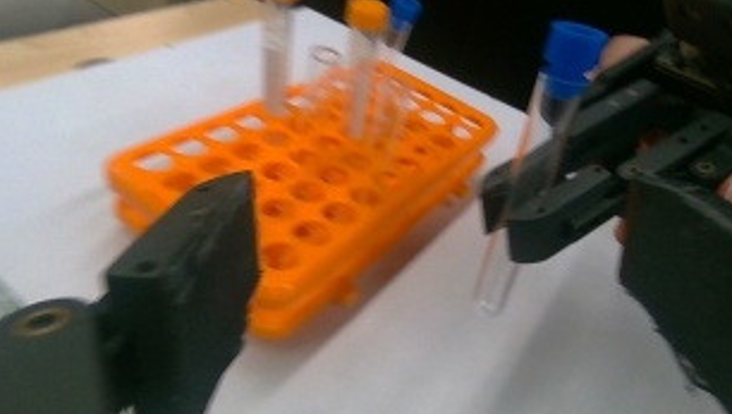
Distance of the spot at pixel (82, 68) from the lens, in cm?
44.7cm

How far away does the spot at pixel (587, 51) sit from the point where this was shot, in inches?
5.7in

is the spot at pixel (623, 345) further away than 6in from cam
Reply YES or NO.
YES

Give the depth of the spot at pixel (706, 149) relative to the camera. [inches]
6.7in

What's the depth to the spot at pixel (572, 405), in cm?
26.8cm

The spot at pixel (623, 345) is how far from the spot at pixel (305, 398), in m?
0.193m

